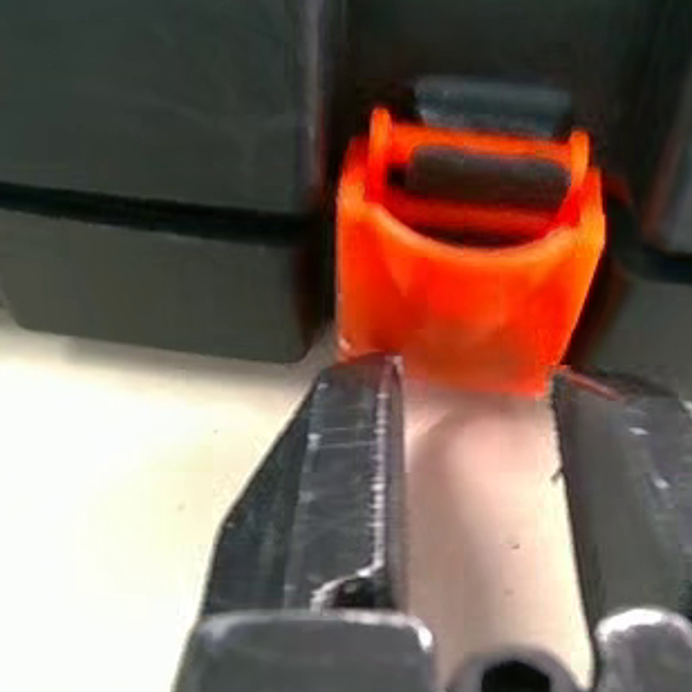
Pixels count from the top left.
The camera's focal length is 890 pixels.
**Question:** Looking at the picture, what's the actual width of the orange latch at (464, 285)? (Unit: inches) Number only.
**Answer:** 1.0

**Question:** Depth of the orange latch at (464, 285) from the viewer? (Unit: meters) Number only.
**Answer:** 0.088

